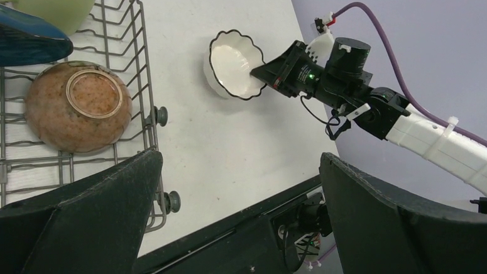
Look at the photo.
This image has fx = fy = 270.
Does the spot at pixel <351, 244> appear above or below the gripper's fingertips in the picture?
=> In the picture, the spot at pixel <351, 244> is below the gripper's fingertips.
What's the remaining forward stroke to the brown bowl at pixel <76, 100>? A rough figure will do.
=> 15 cm from the fingertips.
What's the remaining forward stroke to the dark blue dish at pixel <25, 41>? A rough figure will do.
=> 15 cm from the fingertips.
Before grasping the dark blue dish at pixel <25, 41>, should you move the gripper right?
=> No.
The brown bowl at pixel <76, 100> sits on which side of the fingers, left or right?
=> That's left.
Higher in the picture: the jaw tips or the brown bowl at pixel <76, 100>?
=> The brown bowl at pixel <76, 100> is higher in the picture.
